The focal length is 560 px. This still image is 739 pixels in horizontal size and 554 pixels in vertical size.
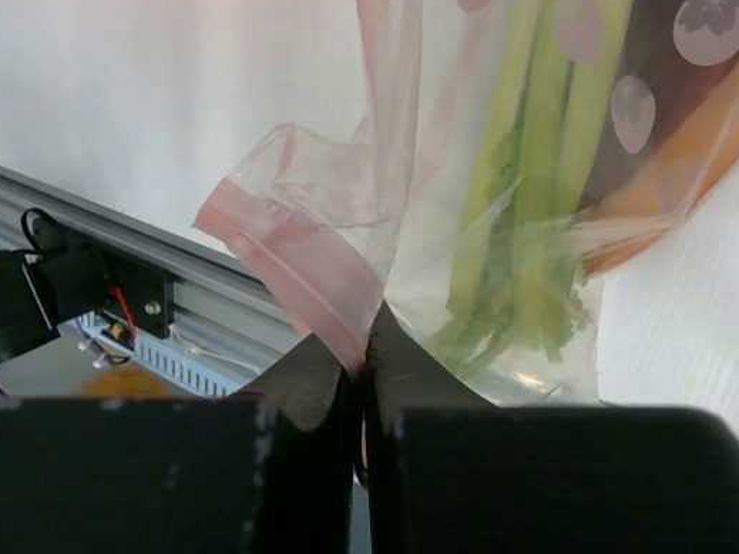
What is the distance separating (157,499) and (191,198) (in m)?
0.43

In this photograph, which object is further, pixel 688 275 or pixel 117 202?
pixel 117 202

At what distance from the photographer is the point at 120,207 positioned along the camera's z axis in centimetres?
48.2

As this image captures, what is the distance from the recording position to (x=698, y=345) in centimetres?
30.3

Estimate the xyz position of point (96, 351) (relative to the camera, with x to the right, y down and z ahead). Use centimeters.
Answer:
(-28.8, 7.6, 56.3)

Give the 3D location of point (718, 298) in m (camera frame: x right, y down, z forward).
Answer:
(0.183, 0.011, 0.289)

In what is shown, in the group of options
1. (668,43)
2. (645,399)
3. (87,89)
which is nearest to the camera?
(668,43)

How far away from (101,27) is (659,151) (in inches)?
16.41

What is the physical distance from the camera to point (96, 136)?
46.6 centimetres

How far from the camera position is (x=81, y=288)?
18.80 inches

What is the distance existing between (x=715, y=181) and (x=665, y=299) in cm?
6.7

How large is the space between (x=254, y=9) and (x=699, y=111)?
275mm

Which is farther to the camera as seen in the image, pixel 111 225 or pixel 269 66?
pixel 111 225

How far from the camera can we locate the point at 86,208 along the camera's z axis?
1.661ft

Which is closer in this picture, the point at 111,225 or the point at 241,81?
the point at 241,81

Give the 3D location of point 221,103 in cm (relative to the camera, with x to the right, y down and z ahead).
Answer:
(-11.0, -12.9, 38.9)

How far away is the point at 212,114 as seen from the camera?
1.300 feet

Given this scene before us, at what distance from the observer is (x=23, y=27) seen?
18.40 inches

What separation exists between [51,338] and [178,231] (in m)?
0.14

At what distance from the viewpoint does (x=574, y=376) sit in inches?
12.96

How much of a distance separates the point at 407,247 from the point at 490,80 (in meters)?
0.11

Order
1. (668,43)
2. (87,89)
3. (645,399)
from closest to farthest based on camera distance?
1. (668,43)
2. (645,399)
3. (87,89)

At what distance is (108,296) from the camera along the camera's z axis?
504mm
